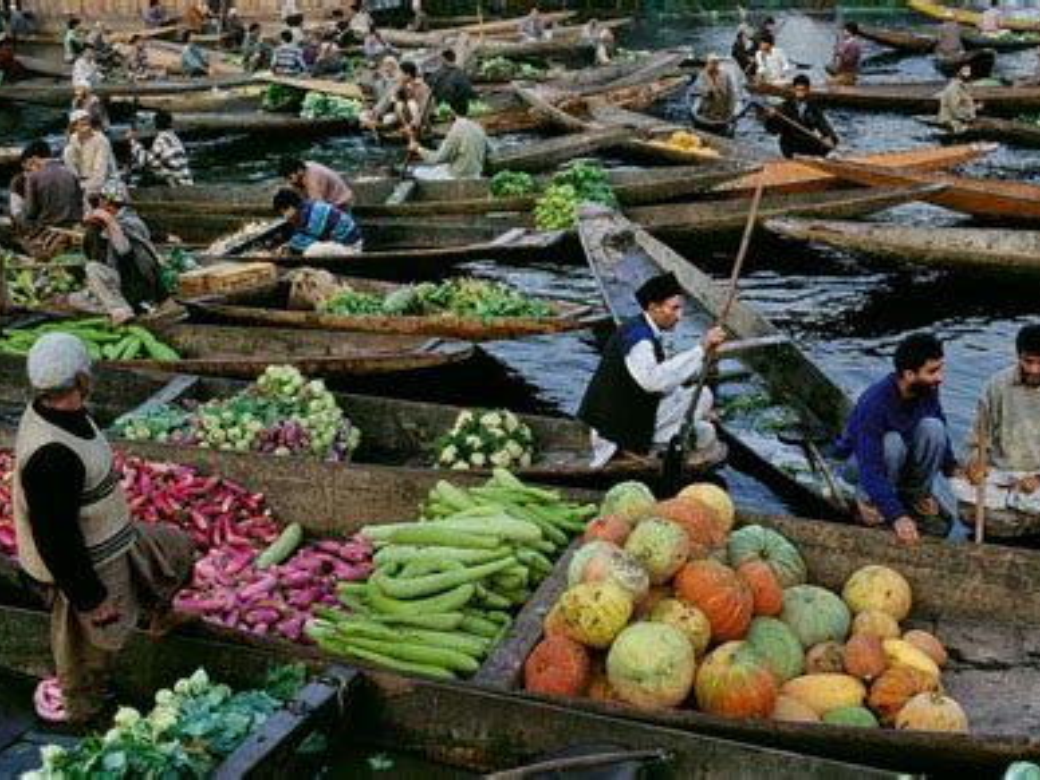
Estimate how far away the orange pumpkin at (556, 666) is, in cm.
514.8
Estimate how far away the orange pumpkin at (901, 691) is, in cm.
516.0
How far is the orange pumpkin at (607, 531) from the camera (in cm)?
573.4
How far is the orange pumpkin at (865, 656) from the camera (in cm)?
533.2
